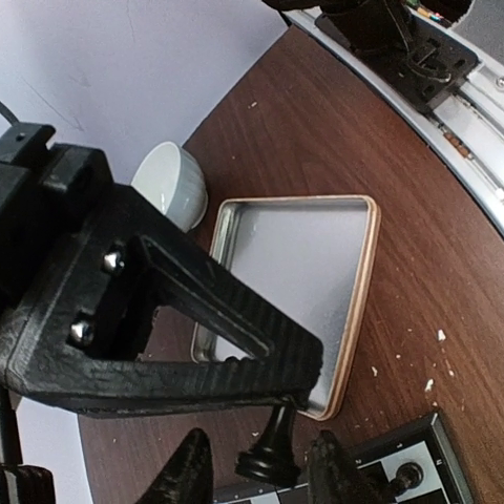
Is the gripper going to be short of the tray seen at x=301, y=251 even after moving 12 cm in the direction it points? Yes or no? yes
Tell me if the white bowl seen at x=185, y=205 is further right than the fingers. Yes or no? no
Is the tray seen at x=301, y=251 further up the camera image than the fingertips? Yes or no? yes
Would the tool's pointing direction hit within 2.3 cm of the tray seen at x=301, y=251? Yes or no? no
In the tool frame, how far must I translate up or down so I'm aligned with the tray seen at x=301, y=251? down 2.6 cm
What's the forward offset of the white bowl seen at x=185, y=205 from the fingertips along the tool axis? around 28.1 cm
